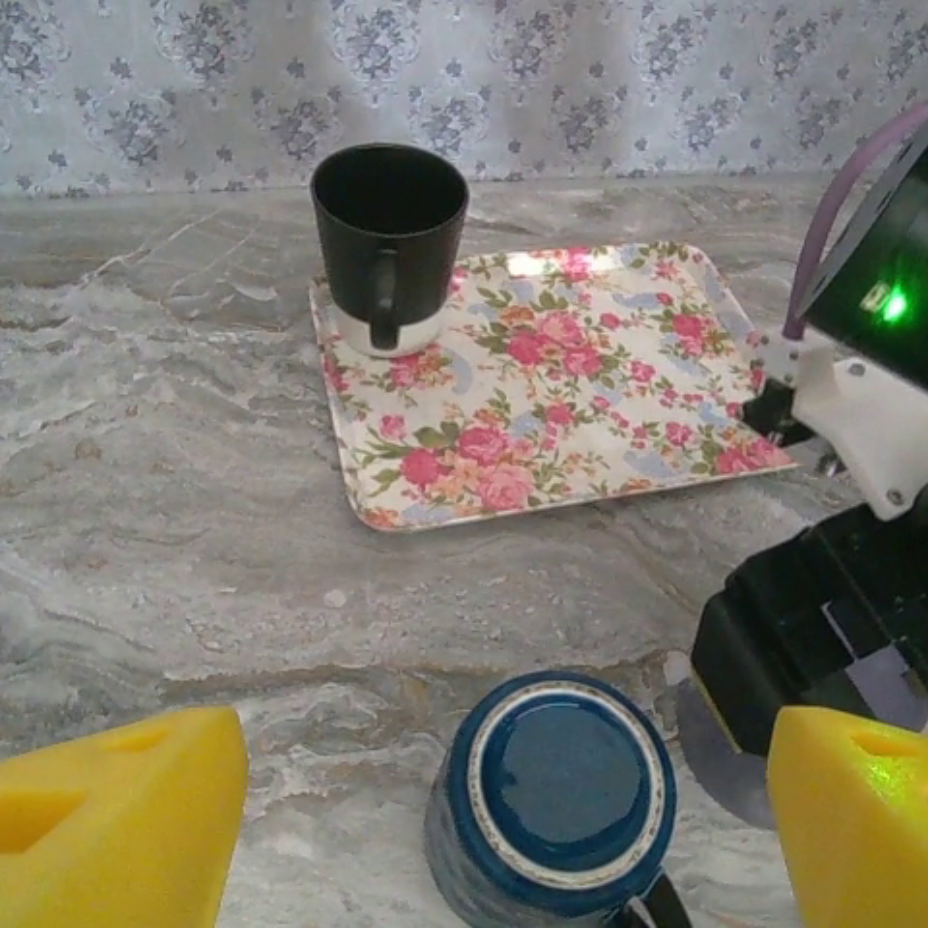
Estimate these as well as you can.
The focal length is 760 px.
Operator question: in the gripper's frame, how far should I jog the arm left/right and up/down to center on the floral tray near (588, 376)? Right: 5.4 cm; down: 9.0 cm
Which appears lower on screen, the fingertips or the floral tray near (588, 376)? The fingertips
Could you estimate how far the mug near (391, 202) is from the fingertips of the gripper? 42.0 cm
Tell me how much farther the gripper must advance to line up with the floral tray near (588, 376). 40.5 cm
